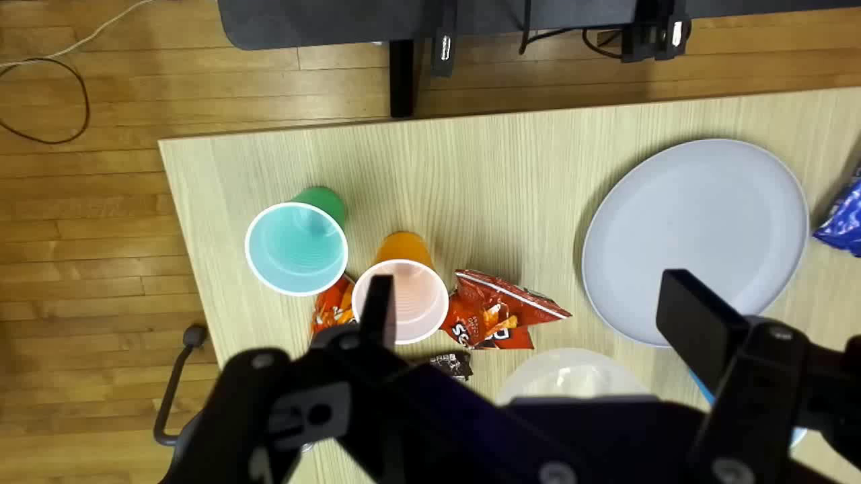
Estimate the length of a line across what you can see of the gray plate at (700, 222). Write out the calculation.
True size ≈ 26.6 cm
Edges: (581, 277), (803, 199)
Apparent size = sqrt((803 - 581)^2 + (277 - 199)^2) = 235 px
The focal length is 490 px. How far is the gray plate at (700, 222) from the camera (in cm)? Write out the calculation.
Depth = focal length * true size / apparent size = 490 * 26.6 / 235 = 55.5 cm
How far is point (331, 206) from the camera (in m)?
0.513
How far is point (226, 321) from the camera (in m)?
0.614
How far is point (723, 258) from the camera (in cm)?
59.5
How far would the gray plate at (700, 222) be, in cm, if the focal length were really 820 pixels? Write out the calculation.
Depth = focal length * true size / apparent size = 820 * 26.6 / 235 = 92.8 cm
